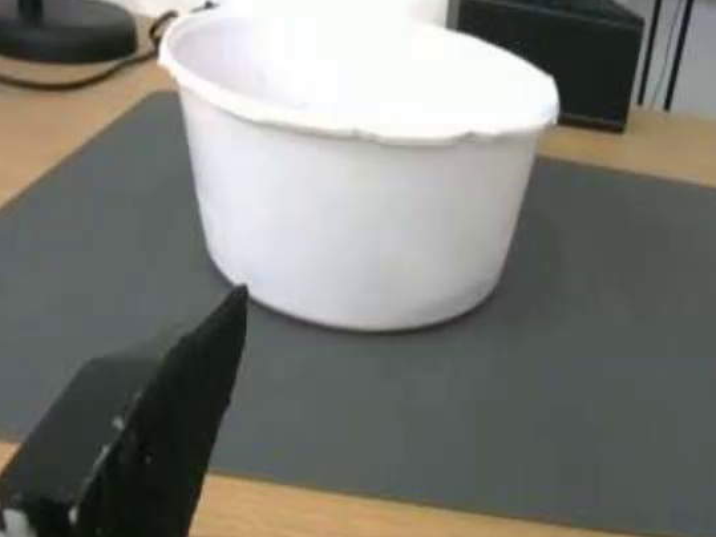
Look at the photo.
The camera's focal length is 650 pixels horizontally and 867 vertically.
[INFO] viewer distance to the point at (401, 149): 31cm
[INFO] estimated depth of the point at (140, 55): 74cm
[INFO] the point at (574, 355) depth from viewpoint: 36cm
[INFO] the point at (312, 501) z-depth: 27cm
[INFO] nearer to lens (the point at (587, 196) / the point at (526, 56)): the point at (587, 196)
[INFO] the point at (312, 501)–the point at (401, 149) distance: 13cm
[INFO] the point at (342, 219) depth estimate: 33cm
